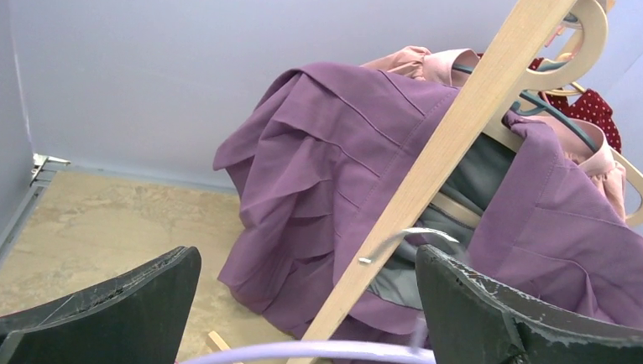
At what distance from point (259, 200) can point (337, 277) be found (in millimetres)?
136

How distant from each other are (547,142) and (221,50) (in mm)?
537

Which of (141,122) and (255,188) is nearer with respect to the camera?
(255,188)

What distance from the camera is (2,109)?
0.580 meters

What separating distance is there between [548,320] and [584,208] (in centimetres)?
32.0

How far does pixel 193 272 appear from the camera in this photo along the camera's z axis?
14.1 centimetres

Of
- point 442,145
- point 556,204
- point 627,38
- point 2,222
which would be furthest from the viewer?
point 627,38

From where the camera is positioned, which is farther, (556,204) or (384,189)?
(384,189)

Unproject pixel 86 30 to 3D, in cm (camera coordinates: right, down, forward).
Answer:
(-38.3, -24.7, 59.4)

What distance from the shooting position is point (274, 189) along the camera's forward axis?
1.430ft

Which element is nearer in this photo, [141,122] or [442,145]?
[442,145]

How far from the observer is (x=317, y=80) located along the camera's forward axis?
15.89 inches

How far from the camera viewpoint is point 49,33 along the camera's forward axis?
0.590 metres

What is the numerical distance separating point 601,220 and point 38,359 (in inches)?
15.83

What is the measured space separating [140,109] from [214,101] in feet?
0.460

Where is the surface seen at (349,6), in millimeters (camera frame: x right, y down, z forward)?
(48, -298, 618)

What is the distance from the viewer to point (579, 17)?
0.284 m

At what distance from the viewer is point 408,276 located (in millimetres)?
405

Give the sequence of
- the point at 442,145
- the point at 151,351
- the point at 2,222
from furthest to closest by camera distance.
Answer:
the point at 2,222
the point at 442,145
the point at 151,351

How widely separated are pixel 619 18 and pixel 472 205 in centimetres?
68.5

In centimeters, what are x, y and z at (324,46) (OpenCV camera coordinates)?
(0.5, -24.5, 66.0)

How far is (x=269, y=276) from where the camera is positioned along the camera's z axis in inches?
21.04

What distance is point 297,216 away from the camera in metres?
0.478
